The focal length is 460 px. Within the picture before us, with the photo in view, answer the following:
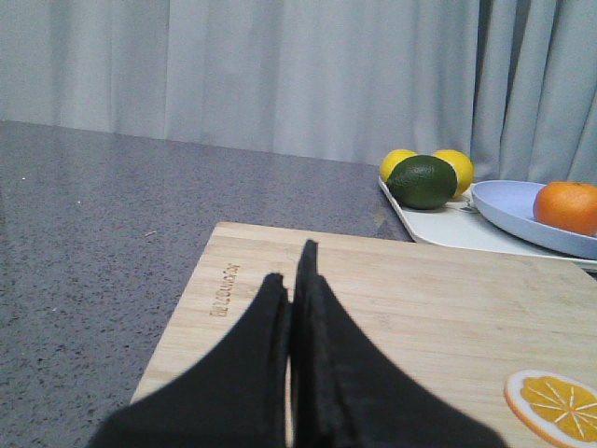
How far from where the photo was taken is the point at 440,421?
2.41 inches

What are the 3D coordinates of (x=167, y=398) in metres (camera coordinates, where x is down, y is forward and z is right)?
(0.027, 0.064, -0.018)

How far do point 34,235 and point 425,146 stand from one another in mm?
610

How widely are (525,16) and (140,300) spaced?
0.72 metres

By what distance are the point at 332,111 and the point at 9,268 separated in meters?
0.55

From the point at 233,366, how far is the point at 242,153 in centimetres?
70.1

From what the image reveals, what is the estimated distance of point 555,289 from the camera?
0.36m

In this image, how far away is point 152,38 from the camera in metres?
0.72

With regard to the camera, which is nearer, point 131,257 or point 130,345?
point 130,345

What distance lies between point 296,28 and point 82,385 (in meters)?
0.63

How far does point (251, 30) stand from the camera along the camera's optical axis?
724mm

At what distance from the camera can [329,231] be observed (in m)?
0.47

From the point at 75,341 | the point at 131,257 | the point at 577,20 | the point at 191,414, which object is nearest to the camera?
the point at 191,414

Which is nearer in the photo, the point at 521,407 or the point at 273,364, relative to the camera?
the point at 273,364

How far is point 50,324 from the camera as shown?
0.889ft

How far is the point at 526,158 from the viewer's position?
803mm

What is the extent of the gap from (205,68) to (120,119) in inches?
6.60

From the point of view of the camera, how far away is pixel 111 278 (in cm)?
32.9

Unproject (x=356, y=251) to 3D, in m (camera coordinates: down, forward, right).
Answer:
(0.041, 0.387, 0.049)

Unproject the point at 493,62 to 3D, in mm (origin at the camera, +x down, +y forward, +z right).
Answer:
(-225, 736, 311)

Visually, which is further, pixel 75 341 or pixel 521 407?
pixel 75 341

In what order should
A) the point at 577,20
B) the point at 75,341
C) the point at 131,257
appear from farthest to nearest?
the point at 577,20 > the point at 131,257 > the point at 75,341

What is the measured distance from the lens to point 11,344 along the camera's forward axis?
9.85 inches
